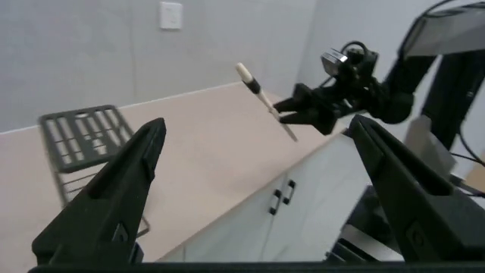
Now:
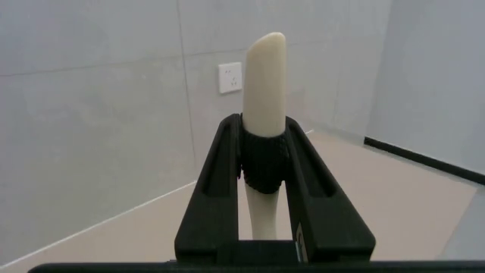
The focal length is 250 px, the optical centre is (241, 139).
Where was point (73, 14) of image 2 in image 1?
out of view
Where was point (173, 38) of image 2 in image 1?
out of view
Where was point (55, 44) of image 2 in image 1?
out of view
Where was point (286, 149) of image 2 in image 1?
on the gripper
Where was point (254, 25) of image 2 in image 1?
out of view
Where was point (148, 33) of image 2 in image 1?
out of view
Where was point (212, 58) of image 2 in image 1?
out of view
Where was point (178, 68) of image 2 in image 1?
out of view
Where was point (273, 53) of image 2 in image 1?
out of view
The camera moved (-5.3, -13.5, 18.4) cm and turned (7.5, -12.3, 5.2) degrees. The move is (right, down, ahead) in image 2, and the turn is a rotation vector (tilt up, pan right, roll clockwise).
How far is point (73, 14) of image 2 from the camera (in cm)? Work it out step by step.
Same point in image 1: out of view, so can't triangulate
Depth ≈ 40.1 cm
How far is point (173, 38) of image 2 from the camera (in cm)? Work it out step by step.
Same point in image 1: out of view, so can't triangulate
Depth ≈ 51.5 cm
